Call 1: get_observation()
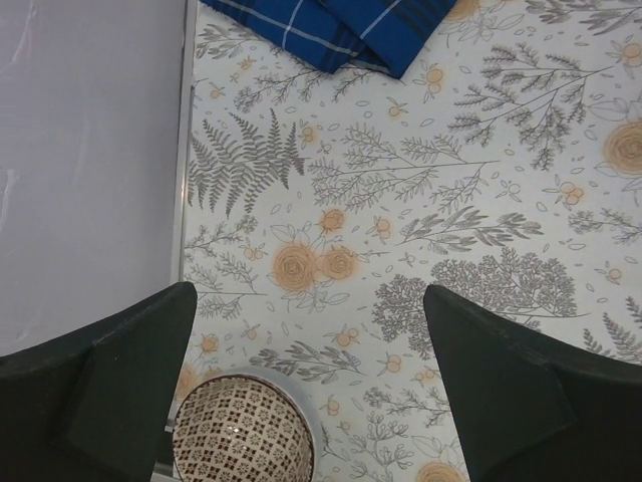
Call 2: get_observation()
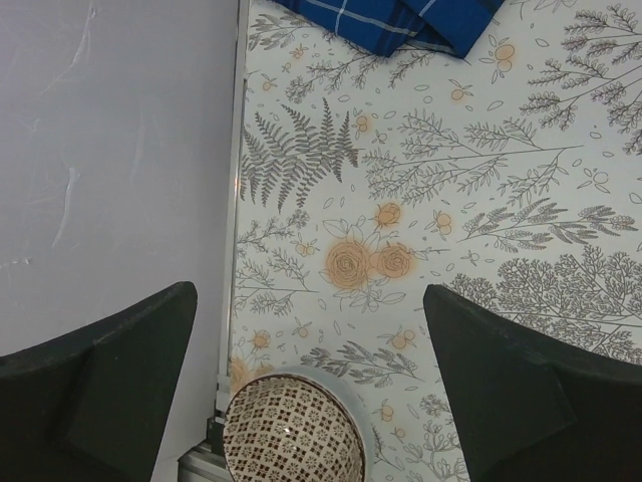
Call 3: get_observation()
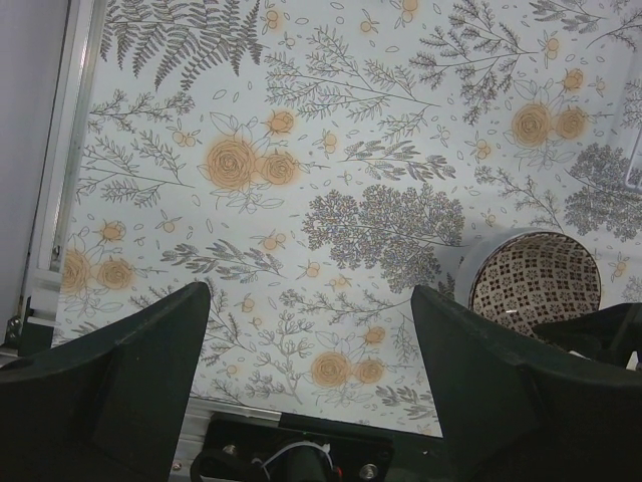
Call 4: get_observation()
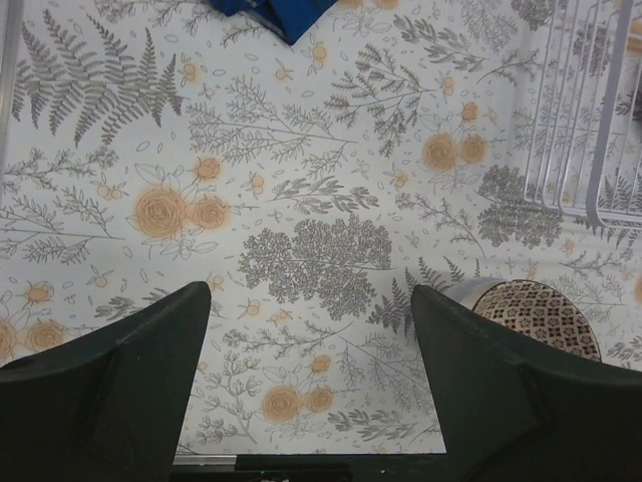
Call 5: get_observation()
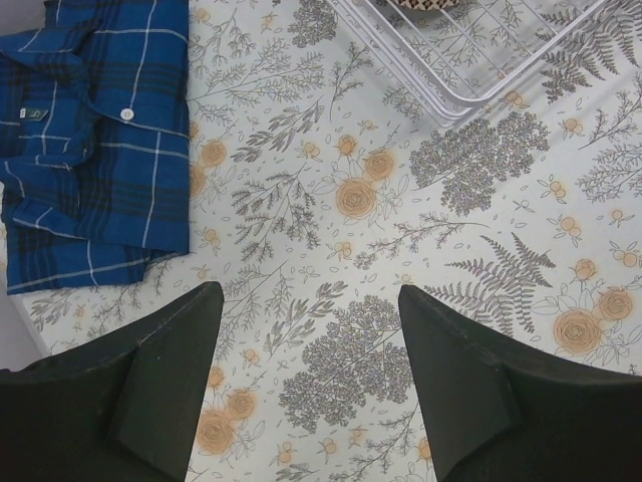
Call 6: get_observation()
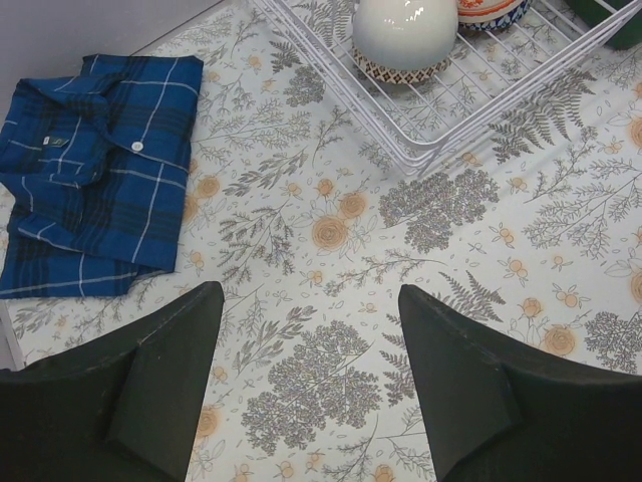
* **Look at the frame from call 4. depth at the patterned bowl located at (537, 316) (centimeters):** 36.7
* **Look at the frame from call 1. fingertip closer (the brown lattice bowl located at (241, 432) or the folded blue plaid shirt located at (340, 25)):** brown lattice bowl
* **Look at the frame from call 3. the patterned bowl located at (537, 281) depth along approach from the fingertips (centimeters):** 12.5
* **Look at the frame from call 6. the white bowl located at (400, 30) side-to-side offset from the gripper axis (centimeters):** right by 9.0
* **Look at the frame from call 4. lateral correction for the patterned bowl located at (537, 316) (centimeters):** right by 21.1
